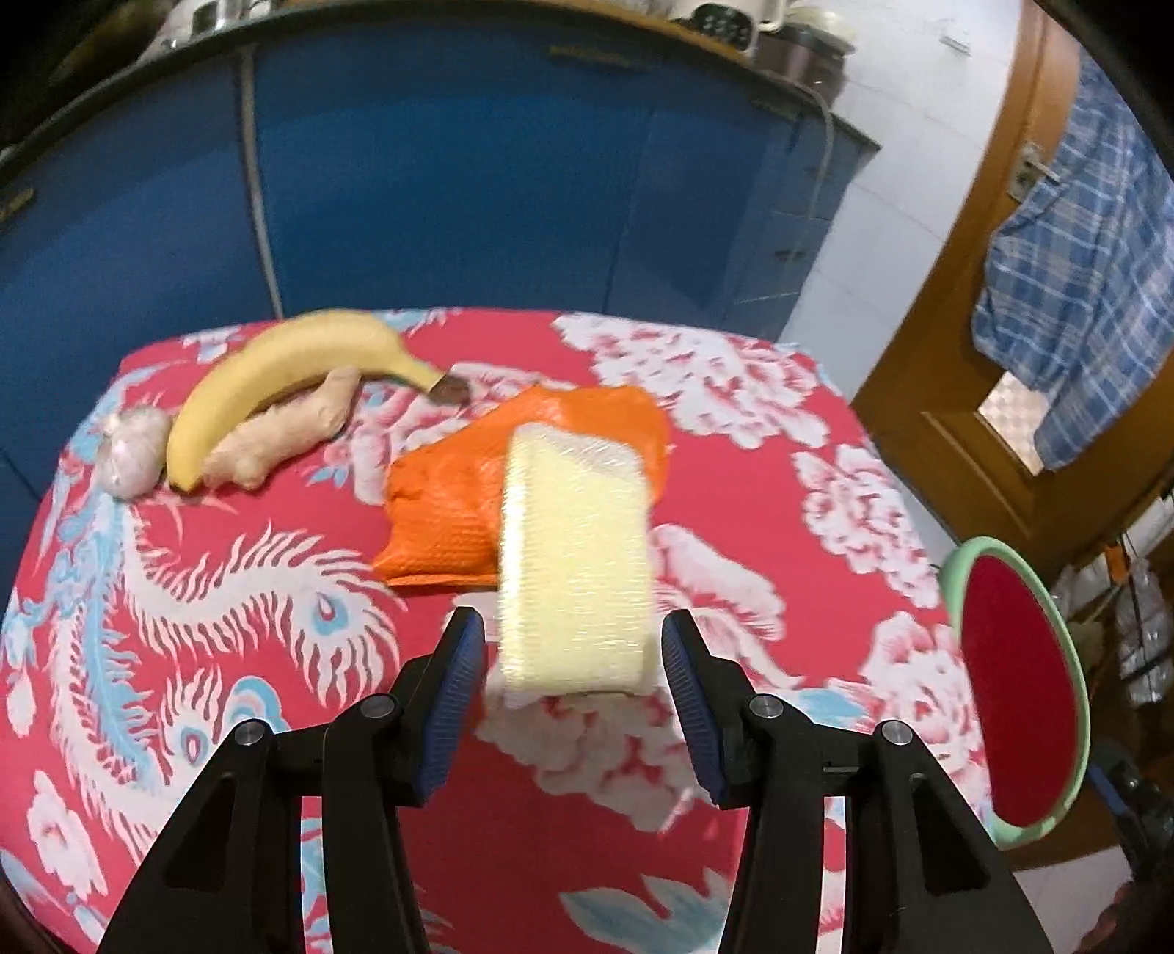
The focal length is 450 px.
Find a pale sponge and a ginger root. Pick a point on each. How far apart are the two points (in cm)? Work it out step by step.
Pale sponge: at (577, 571), depth ≈ 13.1 cm
Ginger root: at (283, 432), depth ≈ 17.3 cm
Offset in the image plane ≈ 14.3 cm
Depth offset = 17.3 - 13.1 = 4.2 cm
Distance = √(offset in the image plane² + depth offset²) = √(14.3² + 4.2²) = 14.9 cm
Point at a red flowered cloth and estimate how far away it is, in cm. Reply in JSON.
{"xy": [784, 591], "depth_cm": 18.3}
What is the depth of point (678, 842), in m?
0.118
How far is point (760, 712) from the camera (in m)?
0.073
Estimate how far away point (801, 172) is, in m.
0.663
